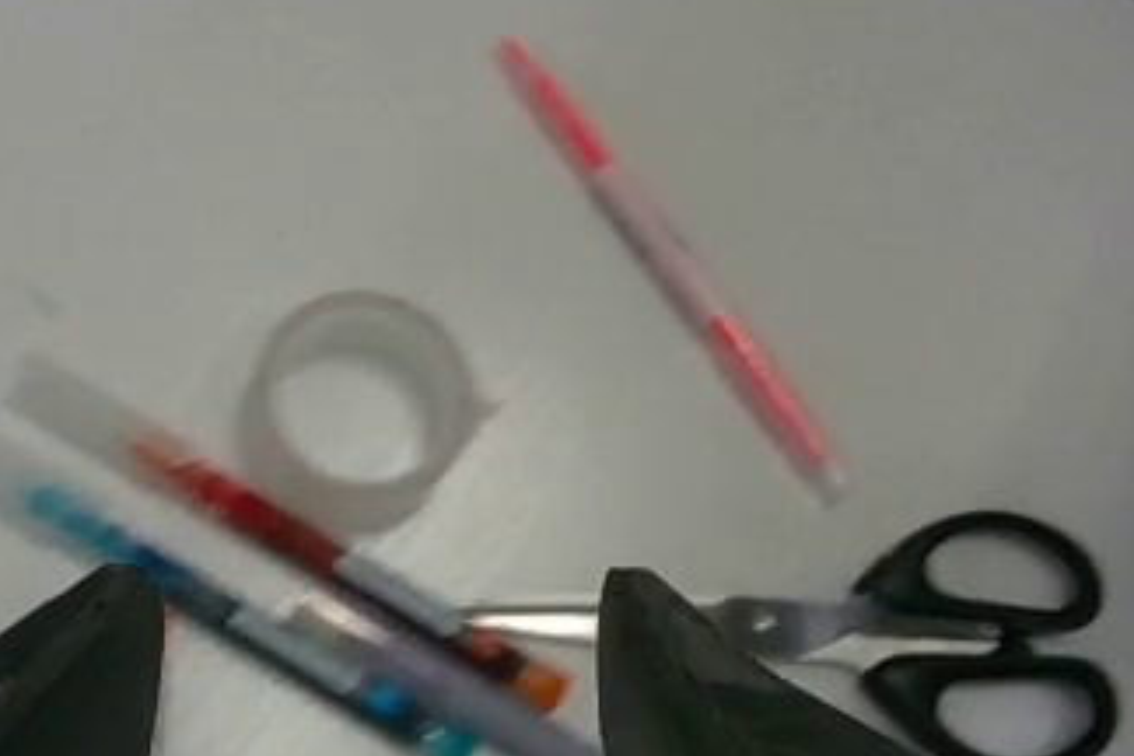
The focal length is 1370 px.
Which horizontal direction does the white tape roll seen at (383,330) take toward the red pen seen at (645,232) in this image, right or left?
right
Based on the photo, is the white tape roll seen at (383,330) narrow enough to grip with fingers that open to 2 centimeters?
No.
